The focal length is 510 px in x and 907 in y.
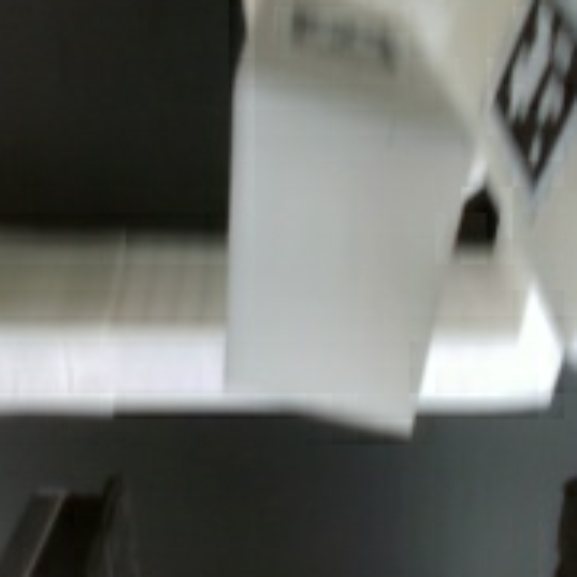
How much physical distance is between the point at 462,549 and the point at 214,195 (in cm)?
19.7

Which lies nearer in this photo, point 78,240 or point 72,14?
point 72,14

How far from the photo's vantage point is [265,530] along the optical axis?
0.294 m

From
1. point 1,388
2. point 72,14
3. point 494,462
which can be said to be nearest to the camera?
point 72,14

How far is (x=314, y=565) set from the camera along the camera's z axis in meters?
0.308

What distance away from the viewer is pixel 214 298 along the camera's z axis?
0.639ft

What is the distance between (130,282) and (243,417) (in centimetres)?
8.0

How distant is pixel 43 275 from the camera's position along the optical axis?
0.658 ft

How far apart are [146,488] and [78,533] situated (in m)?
0.211

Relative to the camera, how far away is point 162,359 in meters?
0.196

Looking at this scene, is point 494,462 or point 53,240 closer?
point 53,240

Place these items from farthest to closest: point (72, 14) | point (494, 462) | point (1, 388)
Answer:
point (494, 462) → point (1, 388) → point (72, 14)

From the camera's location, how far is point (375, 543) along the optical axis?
300mm

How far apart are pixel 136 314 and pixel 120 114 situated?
1.69 inches

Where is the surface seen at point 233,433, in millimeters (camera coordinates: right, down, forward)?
(-28, 42, 263)

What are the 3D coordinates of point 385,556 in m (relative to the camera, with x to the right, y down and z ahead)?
(0.058, 0.090, 0.305)

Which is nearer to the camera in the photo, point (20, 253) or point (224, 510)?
point (20, 253)

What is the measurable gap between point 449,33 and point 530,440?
0.159 m

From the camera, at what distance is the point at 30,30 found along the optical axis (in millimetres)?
182

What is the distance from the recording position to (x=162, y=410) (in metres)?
0.256

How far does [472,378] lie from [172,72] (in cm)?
13.5

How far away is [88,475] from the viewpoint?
275 mm

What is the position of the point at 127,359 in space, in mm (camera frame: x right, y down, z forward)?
(-61, 15, 196)
